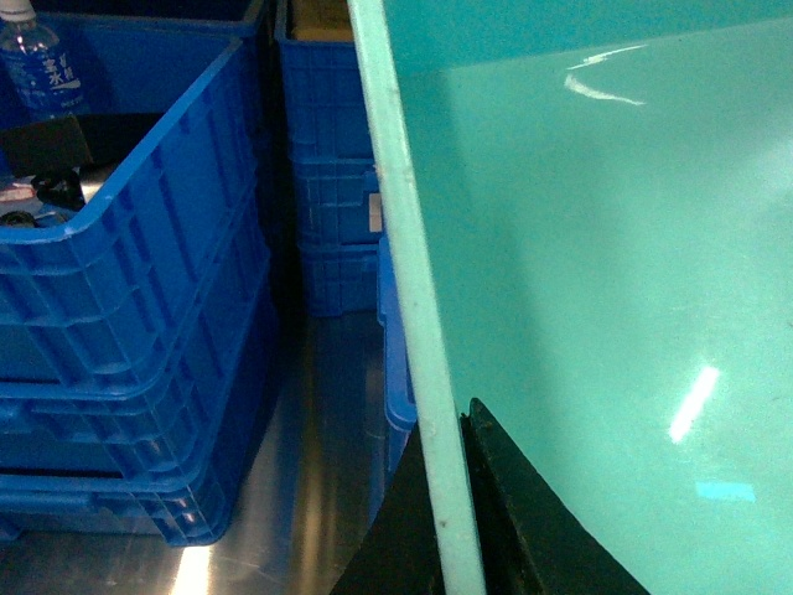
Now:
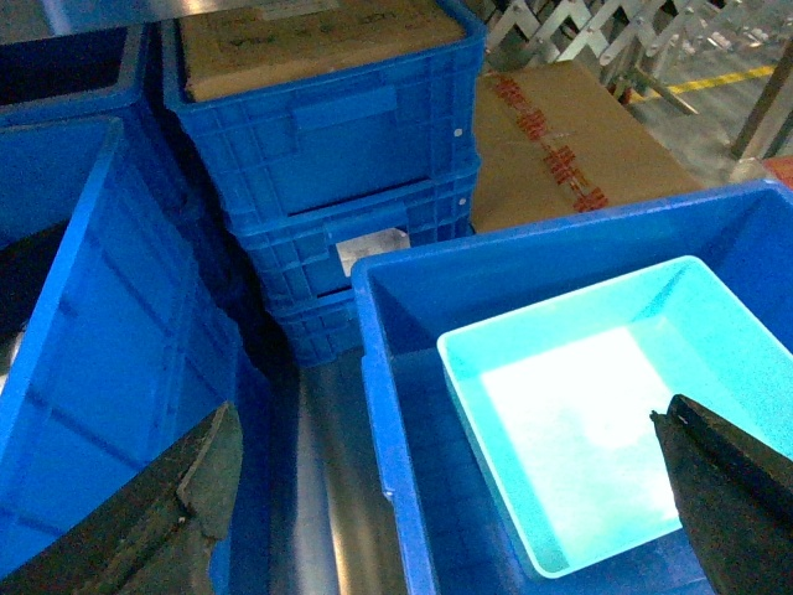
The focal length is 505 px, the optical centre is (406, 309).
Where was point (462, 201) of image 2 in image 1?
hidden
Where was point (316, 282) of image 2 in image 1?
[345, 229]
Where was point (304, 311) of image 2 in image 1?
[327, 253]
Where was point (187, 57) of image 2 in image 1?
[296, 18]
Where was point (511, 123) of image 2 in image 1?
hidden
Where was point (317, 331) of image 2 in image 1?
[334, 280]
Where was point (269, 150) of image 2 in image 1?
[339, 95]
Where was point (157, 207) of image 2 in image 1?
[243, 115]
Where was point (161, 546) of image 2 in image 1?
on the gripper
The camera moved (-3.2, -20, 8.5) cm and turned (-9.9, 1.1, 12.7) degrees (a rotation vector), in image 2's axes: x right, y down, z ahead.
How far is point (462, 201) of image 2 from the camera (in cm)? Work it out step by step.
Match in image 1: hidden, so can't triangulate
Depth by eye ≈ 66.1 cm
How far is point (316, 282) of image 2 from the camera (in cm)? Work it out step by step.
Match in image 1: (345, 229)
Lens distortion: small
Corrected for the turn = (345, 229) rotated by (9.9, -1.1, -12.7) degrees = (306, 154)
Disparity in y = 154 − 282 = -128 px
Pixels from centre = 154 − 309 = -155 px
Depth = (focal length × move down − pixels from centre × move ahead) / disparity = (505 × (-20) − (-155) × 8.5) / (-128) = (-10100 − (-1317.5)) / (-128) = -8782.5 / (-128) = 68.6 cm
